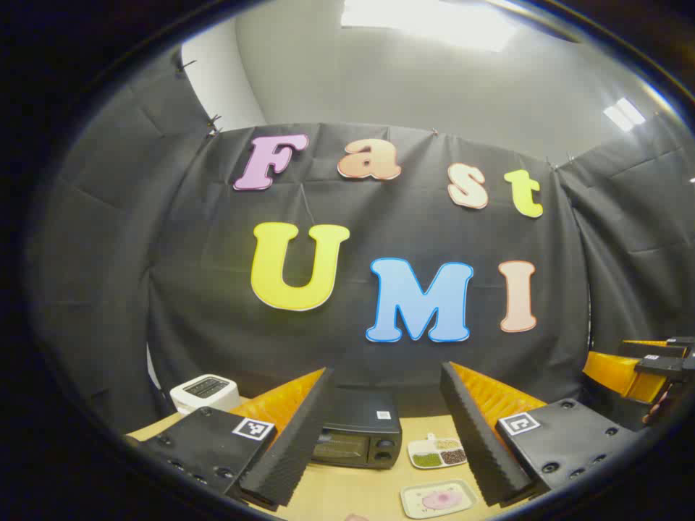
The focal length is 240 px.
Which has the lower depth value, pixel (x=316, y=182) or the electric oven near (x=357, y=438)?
The electric oven near (x=357, y=438).

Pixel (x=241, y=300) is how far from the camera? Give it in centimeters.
That's 76.4 cm.

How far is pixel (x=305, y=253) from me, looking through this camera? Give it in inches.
That's 31.7 in.

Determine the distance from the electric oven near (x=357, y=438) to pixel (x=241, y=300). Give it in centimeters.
I get 62.7 cm.

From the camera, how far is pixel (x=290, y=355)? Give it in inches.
About 28.4 in from the camera.

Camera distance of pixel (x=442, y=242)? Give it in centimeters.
Close to 75.1 cm.

